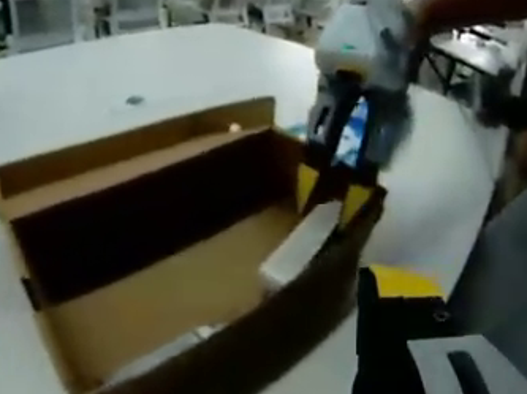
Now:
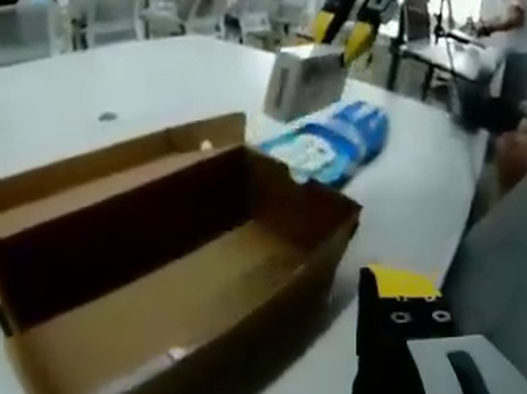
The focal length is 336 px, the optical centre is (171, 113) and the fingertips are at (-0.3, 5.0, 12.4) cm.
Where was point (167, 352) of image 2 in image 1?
[194, 331]
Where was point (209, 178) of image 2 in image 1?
[238, 159]
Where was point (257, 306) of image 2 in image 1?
[283, 287]
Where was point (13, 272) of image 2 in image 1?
[41, 248]
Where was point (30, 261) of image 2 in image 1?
[59, 238]
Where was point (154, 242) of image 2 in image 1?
[183, 221]
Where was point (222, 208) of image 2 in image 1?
[250, 188]
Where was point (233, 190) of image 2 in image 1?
[261, 171]
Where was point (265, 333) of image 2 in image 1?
[291, 312]
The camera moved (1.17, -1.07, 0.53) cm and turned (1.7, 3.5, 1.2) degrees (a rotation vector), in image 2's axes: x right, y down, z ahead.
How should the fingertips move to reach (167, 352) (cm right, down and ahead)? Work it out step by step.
In image 1: (194, 331)
Lens distortion: too large to triangulate
Depth by eye ≈ 20.1 cm
Right of the camera ≈ -0.3 cm
Down from the camera ≈ 17.5 cm
From the fingertips = (right, down, depth) - fingertips = (-0.3, 17.5, 20.1) - (-0.3, 5.0, 12.4) = (0.0, 12.5, 7.7) cm
Between the fingers? no
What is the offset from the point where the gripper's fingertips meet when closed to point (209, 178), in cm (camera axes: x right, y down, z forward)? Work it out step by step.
In image 1: (238, 159)
Lens distortion: small
Corrected for the turn = (238, 159) rotated by (-1.7, -3.5, -1.2) degrees = (218, 167)
Shift in y = 167 - 178 = -11 px
Pixels from centre = 167 - 113 = 54 px
Depth = (focal length · move down - pixels from centre · move ahead) / shift = (336 · (-1.07) - 54 · 0.53) / (-11) = (-359.52 - 28.62) / (-11) = -388.14 / (-11) = 35.3 cm
Right of the camera = (x - centre x) · depth / focal length = (209 - 171) · 35.3 / 336 = 4.0 cm
Down from the camera = (y - centre y) · depth / focal length = (178 - 113) · 35.3 / 336 = 6.8 cm
From the fingertips = (right, down, depth) - fingertips = (4.0, 6.8, 35.3) - (-0.3, 5.0, 12.4) = (4.3, 1.8, 22.9) cm
Between the fingers? no
